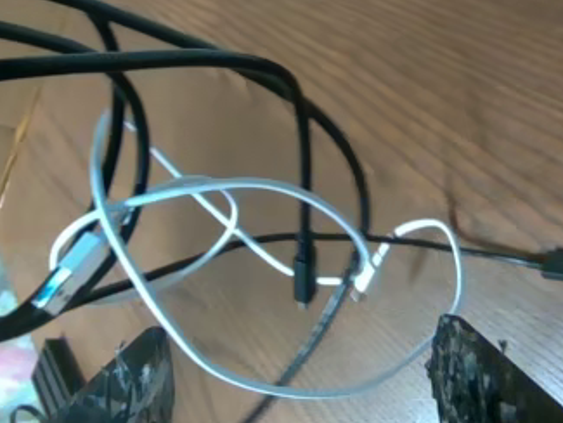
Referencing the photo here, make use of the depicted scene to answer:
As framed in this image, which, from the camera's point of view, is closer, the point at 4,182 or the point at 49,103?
the point at 49,103

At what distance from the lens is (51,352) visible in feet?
2.288

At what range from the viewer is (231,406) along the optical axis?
1.561 ft

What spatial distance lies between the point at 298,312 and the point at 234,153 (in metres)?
0.162

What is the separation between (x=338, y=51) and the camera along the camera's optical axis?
0.435 m

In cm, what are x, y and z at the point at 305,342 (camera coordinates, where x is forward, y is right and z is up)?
(42.4, 1.8, -9.6)

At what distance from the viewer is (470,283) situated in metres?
0.335

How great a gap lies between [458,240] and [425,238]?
0.023m

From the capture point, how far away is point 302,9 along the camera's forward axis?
47.1cm

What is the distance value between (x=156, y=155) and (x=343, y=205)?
26.5cm

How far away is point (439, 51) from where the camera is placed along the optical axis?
1.208 feet

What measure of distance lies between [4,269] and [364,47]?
737 millimetres

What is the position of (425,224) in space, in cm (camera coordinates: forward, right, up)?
(36.1, 9.3, -0.8)

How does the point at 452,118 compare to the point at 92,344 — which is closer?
the point at 452,118

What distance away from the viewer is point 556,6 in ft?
1.031

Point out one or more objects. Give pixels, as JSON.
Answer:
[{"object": "black cords", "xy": [174, 52]}, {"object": "white cord", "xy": [258, 186]}]

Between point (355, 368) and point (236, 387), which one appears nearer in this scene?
point (355, 368)

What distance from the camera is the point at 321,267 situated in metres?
0.422
